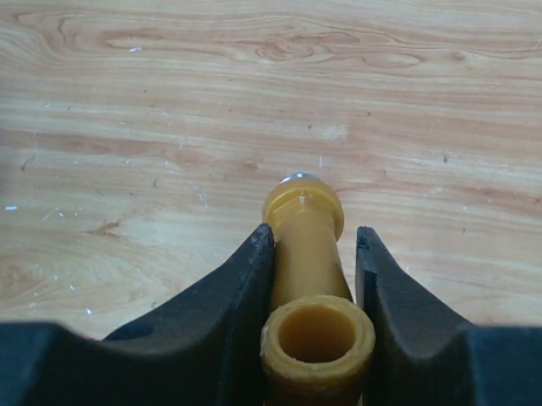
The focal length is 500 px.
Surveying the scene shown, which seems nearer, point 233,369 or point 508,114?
point 233,369

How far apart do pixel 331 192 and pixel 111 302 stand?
0.246 m

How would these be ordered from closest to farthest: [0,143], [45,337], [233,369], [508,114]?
[45,337], [233,369], [508,114], [0,143]

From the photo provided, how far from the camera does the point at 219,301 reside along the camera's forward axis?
9.3 centimetres

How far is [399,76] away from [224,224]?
0.574ft

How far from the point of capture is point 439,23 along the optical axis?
38.8 cm

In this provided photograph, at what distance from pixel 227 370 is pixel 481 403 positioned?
5.0cm

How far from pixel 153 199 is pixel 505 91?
27.6 cm

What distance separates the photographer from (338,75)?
387 mm

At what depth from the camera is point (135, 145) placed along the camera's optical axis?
395mm

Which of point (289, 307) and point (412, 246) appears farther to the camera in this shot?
point (412, 246)

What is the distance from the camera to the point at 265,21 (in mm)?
411

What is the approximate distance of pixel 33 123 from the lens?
1.354 ft

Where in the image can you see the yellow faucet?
[302,218]

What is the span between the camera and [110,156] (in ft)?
1.295

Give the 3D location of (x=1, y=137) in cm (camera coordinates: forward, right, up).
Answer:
(41.3, -20.4, 5.1)

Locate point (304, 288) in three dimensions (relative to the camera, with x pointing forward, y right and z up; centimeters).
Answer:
(11.7, 0.8, -2.0)

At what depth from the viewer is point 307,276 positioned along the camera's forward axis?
0.121 m
